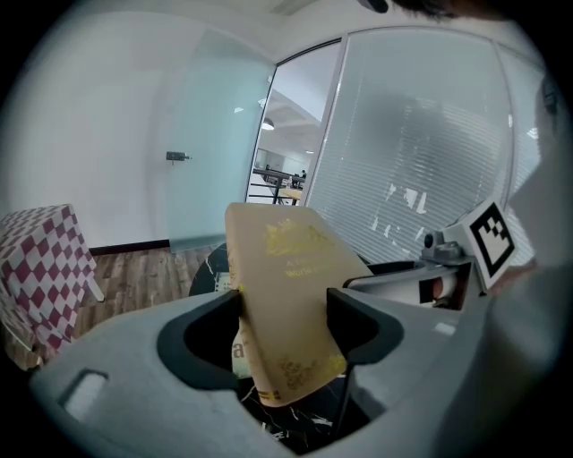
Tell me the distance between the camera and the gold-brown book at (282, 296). 9.6 cm
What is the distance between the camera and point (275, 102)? 174.7 cm
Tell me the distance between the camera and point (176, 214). 116.1 cm
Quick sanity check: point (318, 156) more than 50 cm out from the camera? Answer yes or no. yes
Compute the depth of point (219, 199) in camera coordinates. 143.3 cm
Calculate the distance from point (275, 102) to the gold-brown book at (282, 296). 267.8 cm
